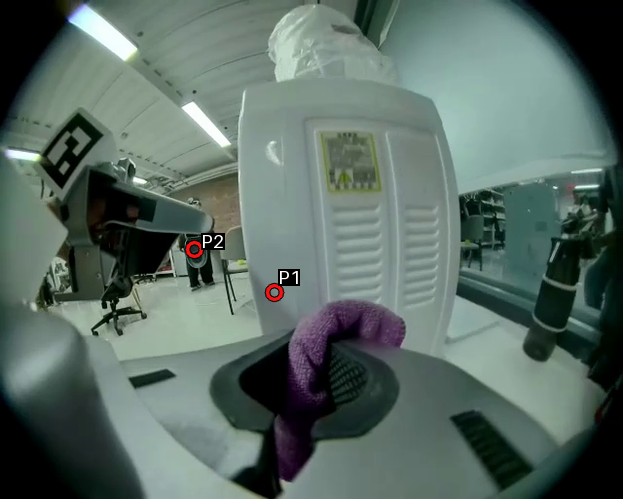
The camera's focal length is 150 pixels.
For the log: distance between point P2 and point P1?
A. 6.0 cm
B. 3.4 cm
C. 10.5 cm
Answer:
C
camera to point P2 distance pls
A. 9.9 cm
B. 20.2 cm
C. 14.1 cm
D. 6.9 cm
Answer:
C
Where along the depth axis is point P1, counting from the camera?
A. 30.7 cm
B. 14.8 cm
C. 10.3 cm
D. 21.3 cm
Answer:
B
